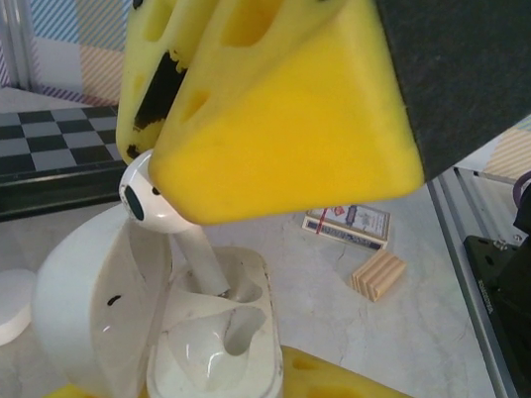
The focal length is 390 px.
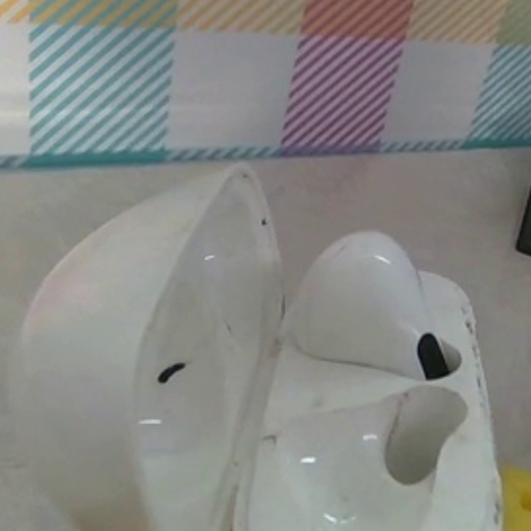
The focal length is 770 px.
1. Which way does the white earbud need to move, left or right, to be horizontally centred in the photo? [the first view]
right
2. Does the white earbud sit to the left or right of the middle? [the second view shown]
right
